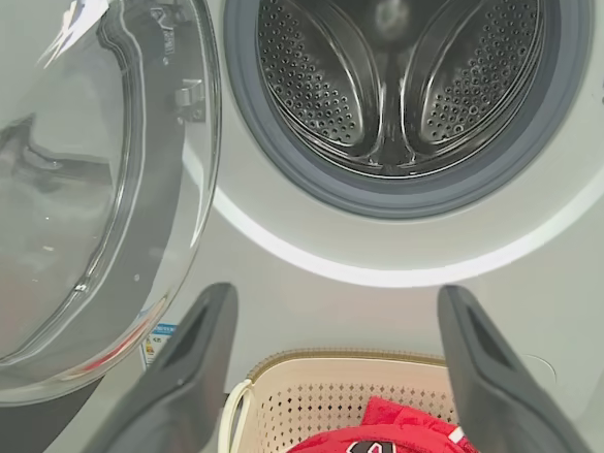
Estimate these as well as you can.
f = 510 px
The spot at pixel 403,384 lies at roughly 0.591 m from the camera.
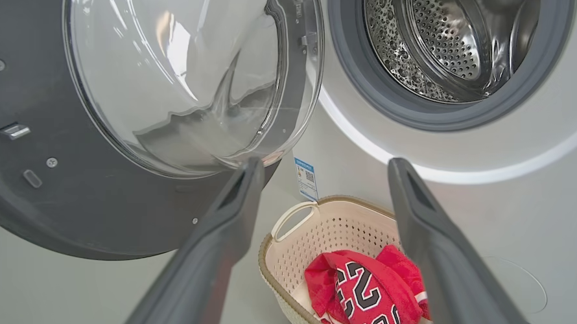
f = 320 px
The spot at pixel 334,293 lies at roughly 0.532 m from the camera.
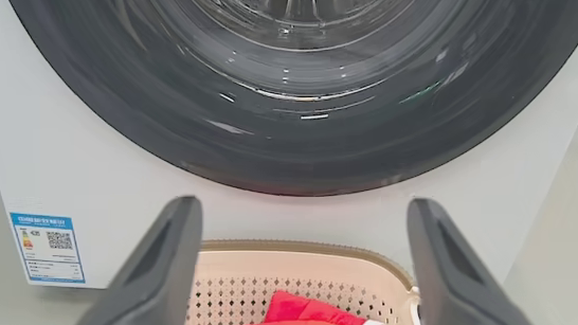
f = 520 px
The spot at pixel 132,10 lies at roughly 0.442 m from the camera.
